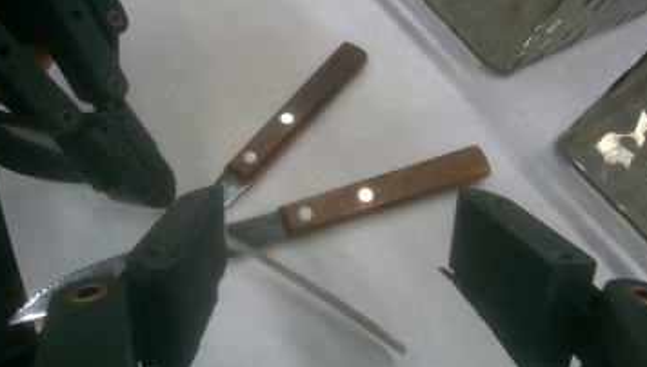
Along the optical axis, the surface at (x=624, y=233) lies beyond the rod seen at (x=320, y=293) by 25 millimeters.
distance from the surface at (x=137, y=129) to the rod seen at (x=320, y=293) is roughly 94 millimeters
The distance from the knife handle seen at (x=297, y=111) to the fork handle seen at (x=382, y=191) is 55 millimeters.
